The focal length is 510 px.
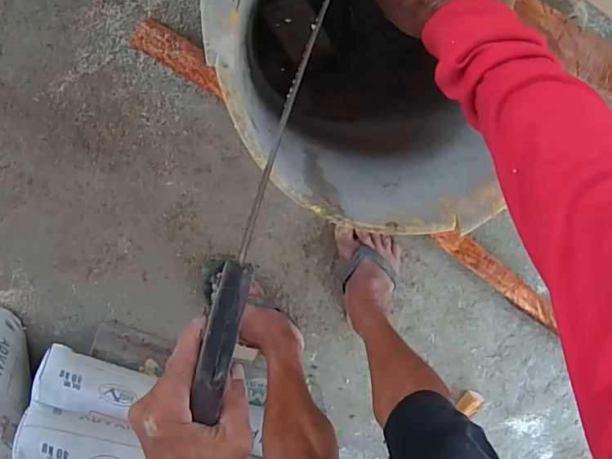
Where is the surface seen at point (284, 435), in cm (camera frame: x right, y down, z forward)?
(-3.5, 29.1, 67.4)

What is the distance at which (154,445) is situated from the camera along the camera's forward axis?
0.294 meters

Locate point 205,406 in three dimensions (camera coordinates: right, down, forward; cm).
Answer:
(-6.6, 11.1, 30.3)

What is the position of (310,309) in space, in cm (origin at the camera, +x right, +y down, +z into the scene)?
(0.7, 15.0, 94.7)

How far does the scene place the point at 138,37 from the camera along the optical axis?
0.685 meters

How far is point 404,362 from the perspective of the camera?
0.708 meters

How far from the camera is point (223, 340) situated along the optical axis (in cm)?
29.2

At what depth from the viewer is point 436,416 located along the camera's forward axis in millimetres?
571

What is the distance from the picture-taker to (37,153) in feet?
2.484

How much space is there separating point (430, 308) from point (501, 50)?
774mm

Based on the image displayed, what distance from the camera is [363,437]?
110.6 centimetres

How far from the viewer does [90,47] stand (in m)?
0.698

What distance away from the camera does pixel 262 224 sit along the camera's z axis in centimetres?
86.6

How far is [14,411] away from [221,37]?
74.0cm

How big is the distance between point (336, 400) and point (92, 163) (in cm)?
70.1
